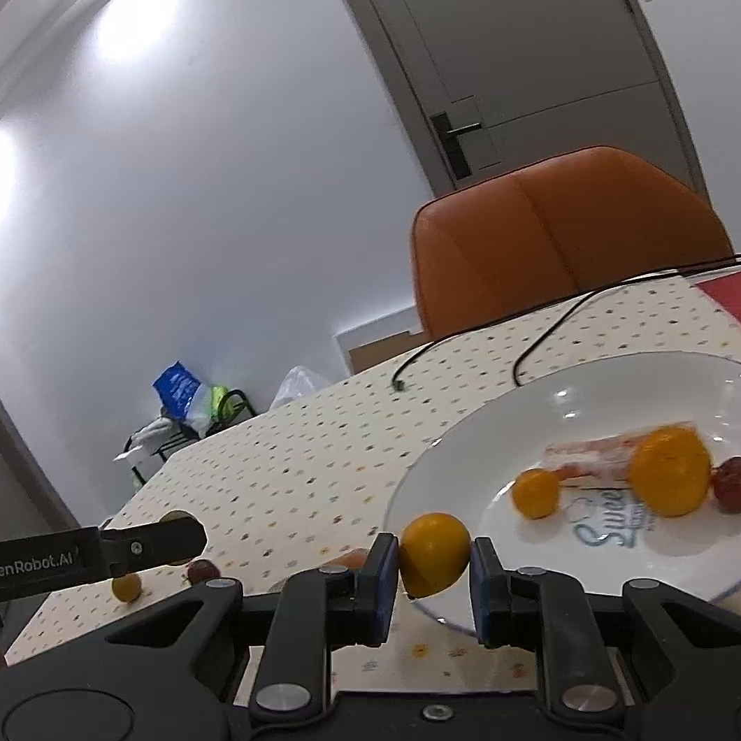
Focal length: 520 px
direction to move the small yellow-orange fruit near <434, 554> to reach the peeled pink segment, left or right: right
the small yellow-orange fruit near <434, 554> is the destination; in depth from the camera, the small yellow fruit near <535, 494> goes closer
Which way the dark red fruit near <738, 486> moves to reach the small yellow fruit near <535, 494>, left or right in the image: left.
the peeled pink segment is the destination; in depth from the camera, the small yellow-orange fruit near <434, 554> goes farther
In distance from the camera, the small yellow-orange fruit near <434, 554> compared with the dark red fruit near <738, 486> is closer.
